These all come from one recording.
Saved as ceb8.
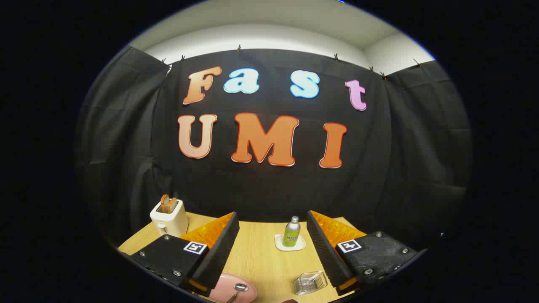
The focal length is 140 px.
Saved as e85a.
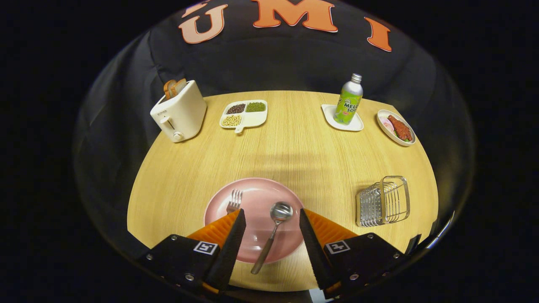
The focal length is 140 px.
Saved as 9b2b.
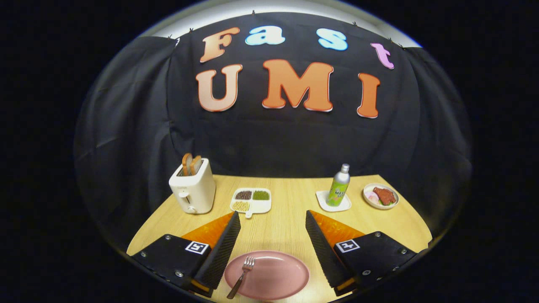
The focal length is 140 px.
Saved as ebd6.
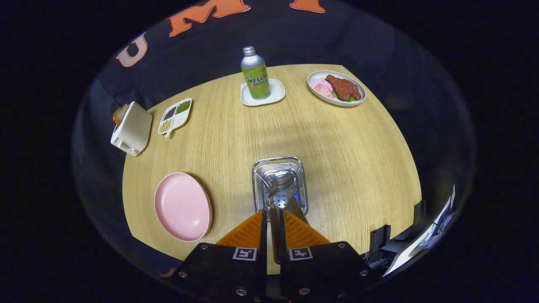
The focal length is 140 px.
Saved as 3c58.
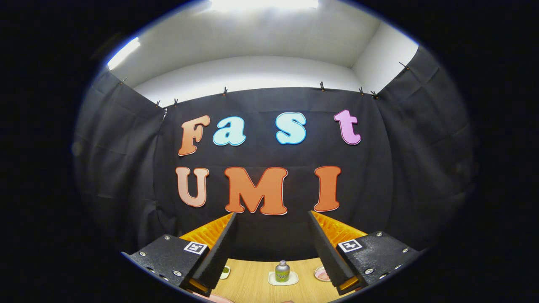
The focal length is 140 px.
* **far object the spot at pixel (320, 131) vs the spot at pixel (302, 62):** the spot at pixel (302, 62)
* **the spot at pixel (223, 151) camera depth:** 805 millimetres
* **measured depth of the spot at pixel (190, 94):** 1347 millimetres
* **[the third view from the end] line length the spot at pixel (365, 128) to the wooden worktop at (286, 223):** 685 millimetres
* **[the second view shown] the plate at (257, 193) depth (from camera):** 284 millimetres
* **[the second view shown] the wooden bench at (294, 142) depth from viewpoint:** 377 millimetres
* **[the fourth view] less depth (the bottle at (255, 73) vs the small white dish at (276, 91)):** the bottle
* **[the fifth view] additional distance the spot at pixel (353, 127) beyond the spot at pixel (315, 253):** 171 millimetres
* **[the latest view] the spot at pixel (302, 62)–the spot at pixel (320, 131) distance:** 1748 millimetres
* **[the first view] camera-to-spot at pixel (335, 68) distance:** 720 millimetres
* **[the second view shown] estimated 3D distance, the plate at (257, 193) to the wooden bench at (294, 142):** 189 millimetres
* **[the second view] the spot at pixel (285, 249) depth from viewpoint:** 202 millimetres
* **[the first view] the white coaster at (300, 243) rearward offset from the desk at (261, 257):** 94 millimetres
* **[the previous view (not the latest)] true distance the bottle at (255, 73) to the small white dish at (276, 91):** 124 millimetres
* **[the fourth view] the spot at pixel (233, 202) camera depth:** 276 millimetres
